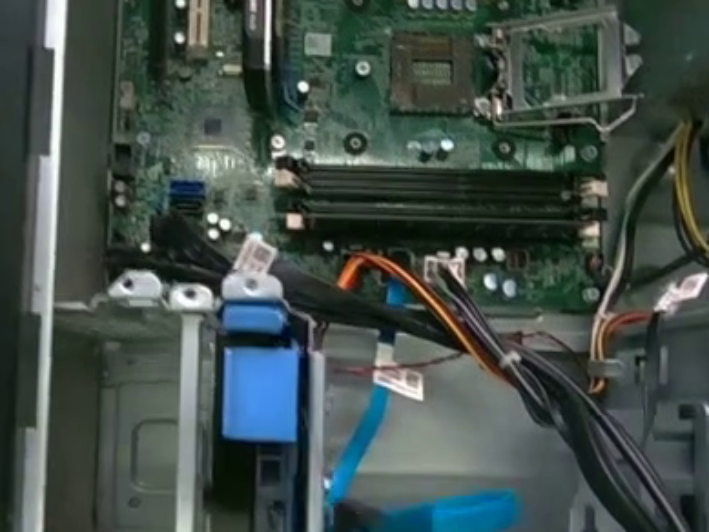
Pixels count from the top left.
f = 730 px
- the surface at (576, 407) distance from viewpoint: 28 cm
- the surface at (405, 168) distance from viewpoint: 36 cm
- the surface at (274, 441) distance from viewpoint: 21 cm
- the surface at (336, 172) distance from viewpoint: 36 cm
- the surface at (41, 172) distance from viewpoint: 20 cm
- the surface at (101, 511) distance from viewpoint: 34 cm
